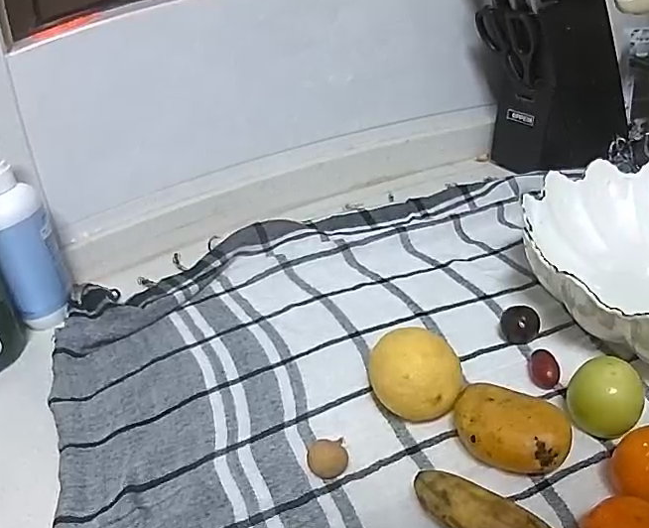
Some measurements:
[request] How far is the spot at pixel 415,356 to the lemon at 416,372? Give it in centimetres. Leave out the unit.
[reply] 1.0
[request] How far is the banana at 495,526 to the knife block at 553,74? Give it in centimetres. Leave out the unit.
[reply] 50.6
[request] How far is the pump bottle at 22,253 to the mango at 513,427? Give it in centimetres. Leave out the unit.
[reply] 42.9
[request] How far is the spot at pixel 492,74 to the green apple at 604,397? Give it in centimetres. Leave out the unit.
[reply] 52.1
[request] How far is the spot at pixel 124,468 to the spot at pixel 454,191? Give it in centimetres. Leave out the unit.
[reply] 43.2
